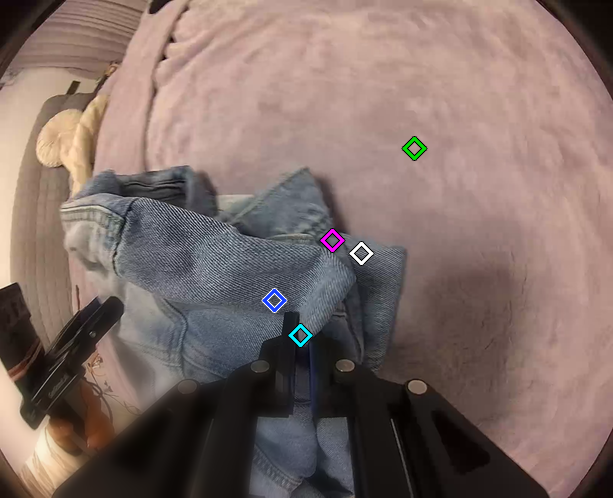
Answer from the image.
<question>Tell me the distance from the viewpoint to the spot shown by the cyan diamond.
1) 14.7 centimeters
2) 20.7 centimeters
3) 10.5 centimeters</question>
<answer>3)</answer>
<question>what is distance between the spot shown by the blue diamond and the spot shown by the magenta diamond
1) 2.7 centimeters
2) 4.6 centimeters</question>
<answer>2)</answer>
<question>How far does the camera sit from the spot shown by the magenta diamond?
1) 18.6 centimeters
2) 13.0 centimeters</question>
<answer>2)</answer>
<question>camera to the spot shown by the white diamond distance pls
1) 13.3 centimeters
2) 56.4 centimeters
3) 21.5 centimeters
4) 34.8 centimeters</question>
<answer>1)</answer>
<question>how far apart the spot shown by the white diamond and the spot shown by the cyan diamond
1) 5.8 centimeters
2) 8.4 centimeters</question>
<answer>1)</answer>
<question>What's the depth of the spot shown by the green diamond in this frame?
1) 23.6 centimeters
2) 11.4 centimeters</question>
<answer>2)</answer>
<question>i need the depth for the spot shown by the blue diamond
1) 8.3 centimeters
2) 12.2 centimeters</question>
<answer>2)</answer>
